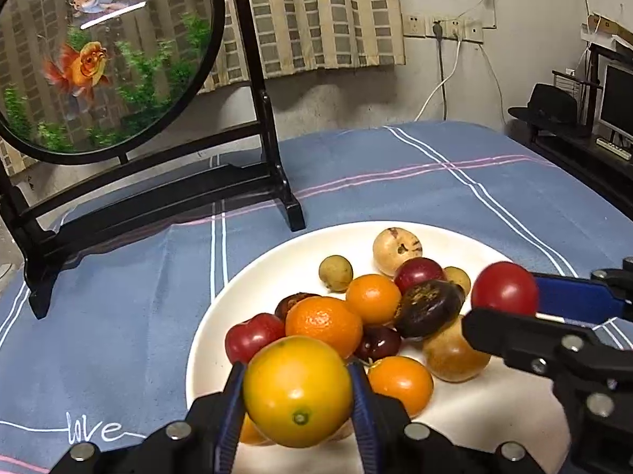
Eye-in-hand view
After the wrist spins the camera 360 degrees about its viewing axis, where does the red tomato at 505,287 appear, left or right?
Answer:
right
Would pushing the red tomato at 505,287 to the right, as seen from the camera, move it toward the yellow citrus fruit at 297,390?
Answer:
no
